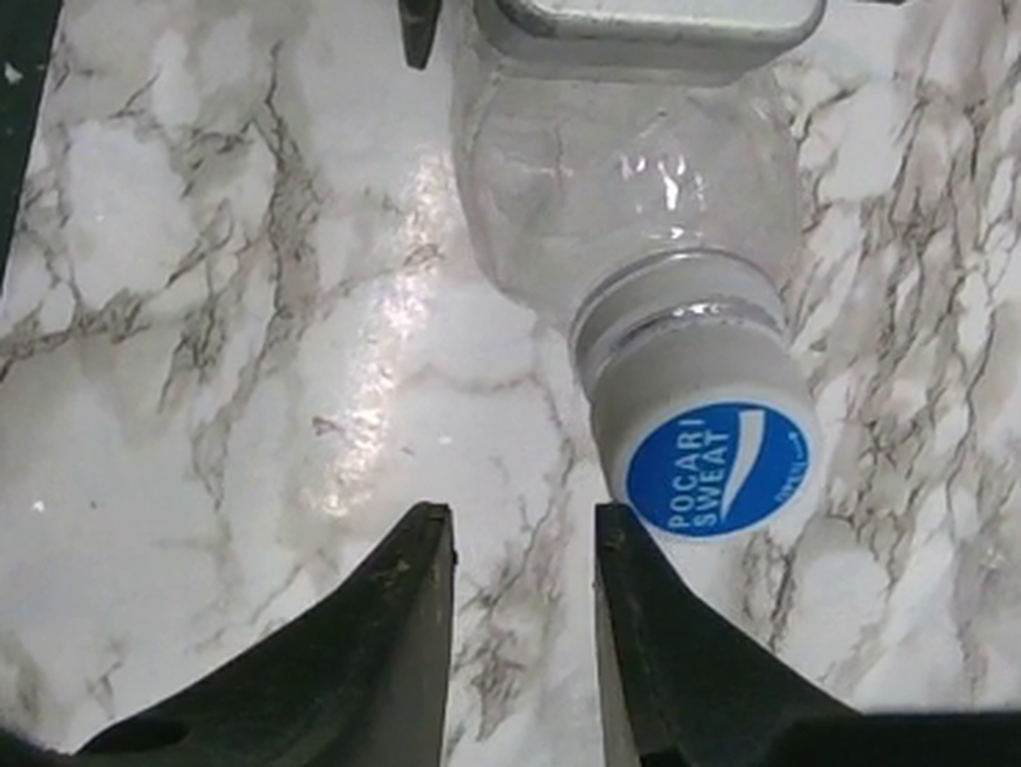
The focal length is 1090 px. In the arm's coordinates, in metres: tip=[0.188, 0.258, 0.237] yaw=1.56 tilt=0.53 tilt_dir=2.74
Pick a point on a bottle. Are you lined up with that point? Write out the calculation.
Bottle: at (629, 203)
Where the gripper would land: (394, 194)
Gap right in the image ~ 0.022 m
Gap up in the image ~ 0.038 m
Image right, in the arm's axes = (cos(yaw), sin(yaw)) = (cos(1.56), sin(1.56)) = (0.011, 1.000)
Image up, in the arm's axes = (-sin(yaw), cos(yaw)) = (-1.000, 0.011)
Move = gap right * image right + gap up * image up = 0.022 * (0.011, 1.000) + 0.038 * (-1.000, 0.011) = (-0.038, 0.022) m
New position = tip + move = (0.188, 0.258) + (-0.038, 0.022) = (0.150, 0.280) m
Length of the move = sqrt((-0.038)**2 + 0.022**2) = 0.044 m
Lined up (within 0.02 m)? 0.044 >= 0.02, so no
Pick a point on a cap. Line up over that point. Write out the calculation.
Cap: at (704, 419)
Where the gripper would land: (394, 194)
Gap right in the image ~ 0.022 m
Gap up in the image ~ 0.017 m (as if seen from straight overhead; perspective puts the point's pixel below the landing spot)
Image right, in the arm's axes = (cos(yaw), sin(yaw)) = (cos(1.56), sin(1.56)) = (0.011, 1.000)
Image up, in the arm's axes = (-sin(yaw), cos(yaw)) = (-1.000, 0.011)
Move = gap right * image right + gap up * image up = 0.022 * (0.011, 1.000) + 0.017 * (-1.000, 0.011) = (-0.017, 0.022) m
New position = tip + move = (0.188, 0.258) + (-0.017, 0.022) = (0.171, 0.280) m
Length of the move = sqrt((-0.017)**2 + 0.022**2) = 0.028 m
Lined up before moving (within 0.02 m)? 0.028 >= 0.02, so no
